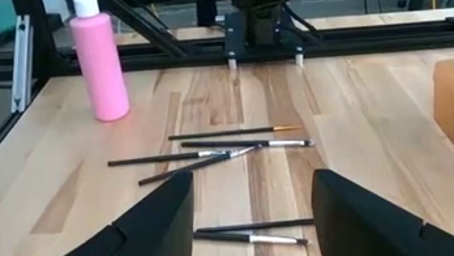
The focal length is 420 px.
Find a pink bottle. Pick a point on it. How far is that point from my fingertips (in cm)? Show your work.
Where the fingertips would meet: pixel (260, 183), depth: about 10.9 cm
Pink bottle: pixel (97, 48), depth: about 51.6 cm
Forward = object depth - fingertip depth = 51.6 - 10.9 = 40.7 cm
Right of the fingertips: about -16.1 cm
Down from the fingertips: about -9.5 cm
Total distance = sqrt(forward^2 + right^2 + down^2) = sqrt(40.7^2 + (-16.1)^2 + (-9.5)^2) = 44.8 cm
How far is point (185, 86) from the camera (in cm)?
63.8
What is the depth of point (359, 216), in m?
0.08
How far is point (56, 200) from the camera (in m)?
0.44
